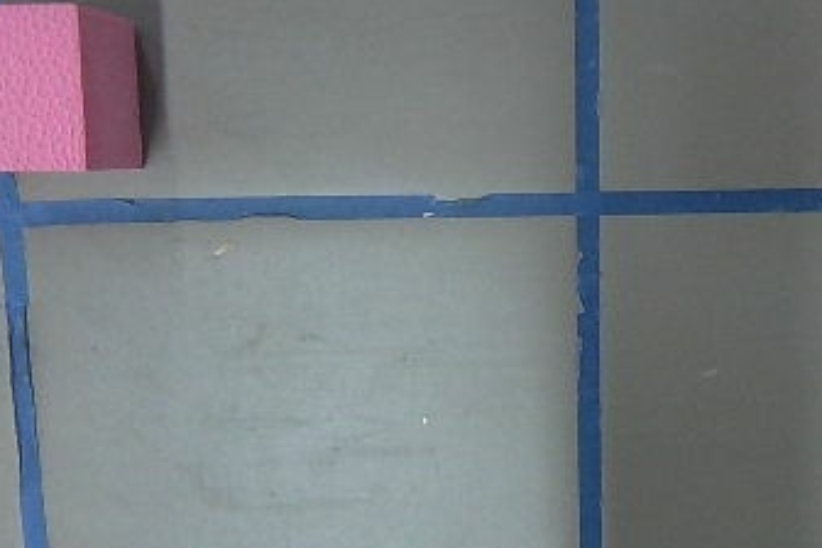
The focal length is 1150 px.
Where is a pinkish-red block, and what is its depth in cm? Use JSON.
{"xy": [25, 86], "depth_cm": 40.7}
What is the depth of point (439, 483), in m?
0.50
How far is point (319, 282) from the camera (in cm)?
48.1
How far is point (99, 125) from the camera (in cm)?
42.3
